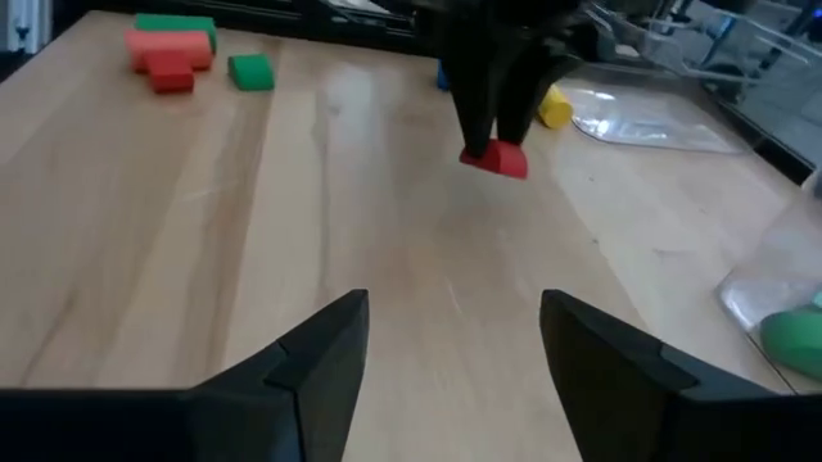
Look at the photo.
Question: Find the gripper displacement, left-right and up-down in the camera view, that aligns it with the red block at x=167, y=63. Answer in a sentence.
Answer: Adjust 20.7 cm to the left and 6.8 cm up.

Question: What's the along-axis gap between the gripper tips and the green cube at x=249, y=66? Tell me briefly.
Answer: Roughly 28.8 cm ahead of the tips.

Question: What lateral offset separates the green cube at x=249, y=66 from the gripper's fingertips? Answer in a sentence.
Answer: My estimate is 15.2 cm to the left.

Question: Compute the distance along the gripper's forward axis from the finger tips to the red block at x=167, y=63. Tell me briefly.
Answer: Roughly 25.8 cm.

